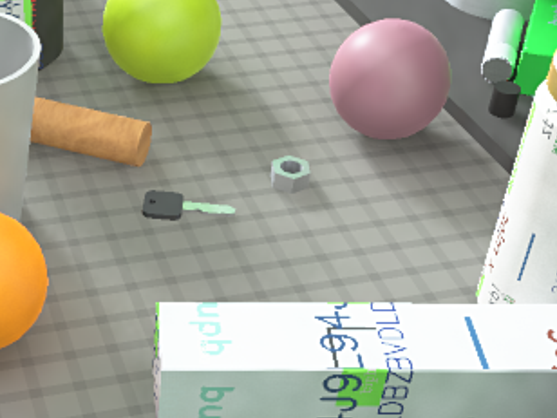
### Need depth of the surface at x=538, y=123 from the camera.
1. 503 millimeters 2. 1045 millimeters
1

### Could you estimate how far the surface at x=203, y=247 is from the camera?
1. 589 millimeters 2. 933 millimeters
1

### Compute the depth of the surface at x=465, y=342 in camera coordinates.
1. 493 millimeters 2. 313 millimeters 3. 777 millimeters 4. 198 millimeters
1

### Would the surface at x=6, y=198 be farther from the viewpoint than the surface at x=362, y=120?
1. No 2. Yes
1

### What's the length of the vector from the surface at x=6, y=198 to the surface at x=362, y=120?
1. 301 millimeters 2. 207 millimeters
2

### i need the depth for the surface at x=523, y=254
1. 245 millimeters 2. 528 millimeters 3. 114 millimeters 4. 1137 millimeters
2

